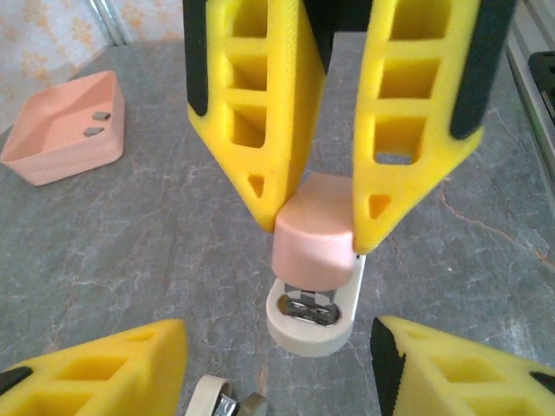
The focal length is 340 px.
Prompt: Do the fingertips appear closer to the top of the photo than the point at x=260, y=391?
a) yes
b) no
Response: a

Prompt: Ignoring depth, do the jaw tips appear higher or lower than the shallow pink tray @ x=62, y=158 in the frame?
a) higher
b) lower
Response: b

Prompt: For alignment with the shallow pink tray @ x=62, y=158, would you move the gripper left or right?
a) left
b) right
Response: a

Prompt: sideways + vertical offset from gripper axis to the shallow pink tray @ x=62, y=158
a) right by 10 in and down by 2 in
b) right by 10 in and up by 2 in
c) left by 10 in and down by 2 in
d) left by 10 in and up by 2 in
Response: c

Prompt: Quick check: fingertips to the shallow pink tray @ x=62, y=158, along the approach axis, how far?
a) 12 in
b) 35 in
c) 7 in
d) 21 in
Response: a

